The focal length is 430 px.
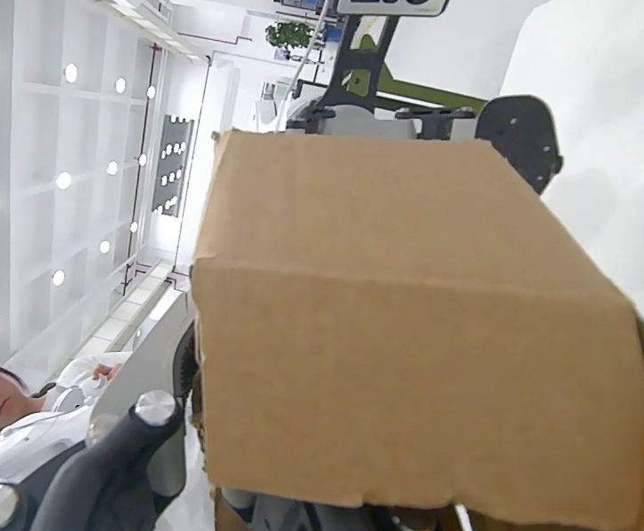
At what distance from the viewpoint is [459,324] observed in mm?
74

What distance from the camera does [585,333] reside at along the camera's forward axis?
7.4 centimetres

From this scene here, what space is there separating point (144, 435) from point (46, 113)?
5.87 metres

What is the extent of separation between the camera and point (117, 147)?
6.25 m

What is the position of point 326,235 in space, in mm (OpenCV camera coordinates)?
(1, -6, 82)

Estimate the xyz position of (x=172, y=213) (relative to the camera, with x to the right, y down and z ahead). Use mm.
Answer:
(-2535, -918, 6950)

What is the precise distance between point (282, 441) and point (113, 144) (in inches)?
281.23

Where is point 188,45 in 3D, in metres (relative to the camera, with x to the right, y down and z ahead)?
(-2.031, -3.413, 6.339)

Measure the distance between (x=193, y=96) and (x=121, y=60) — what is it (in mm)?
1209

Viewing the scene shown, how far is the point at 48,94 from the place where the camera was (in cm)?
455.2

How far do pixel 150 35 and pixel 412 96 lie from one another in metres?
6.85

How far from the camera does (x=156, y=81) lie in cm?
667.6

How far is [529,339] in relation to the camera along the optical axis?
0.243ft

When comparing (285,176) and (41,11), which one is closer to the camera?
(285,176)

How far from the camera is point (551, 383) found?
0.07m

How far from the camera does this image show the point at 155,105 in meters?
6.71

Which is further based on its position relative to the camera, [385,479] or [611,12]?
[611,12]

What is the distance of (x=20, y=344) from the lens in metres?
4.82

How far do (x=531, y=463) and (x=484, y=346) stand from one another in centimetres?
1.9

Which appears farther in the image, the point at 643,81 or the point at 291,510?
the point at 643,81

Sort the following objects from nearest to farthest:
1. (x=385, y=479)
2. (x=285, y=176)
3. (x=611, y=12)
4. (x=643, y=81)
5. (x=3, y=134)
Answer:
(x=385, y=479), (x=285, y=176), (x=643, y=81), (x=611, y=12), (x=3, y=134)

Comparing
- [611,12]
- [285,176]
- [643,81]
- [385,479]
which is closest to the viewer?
[385,479]

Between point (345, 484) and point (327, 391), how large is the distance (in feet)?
0.05
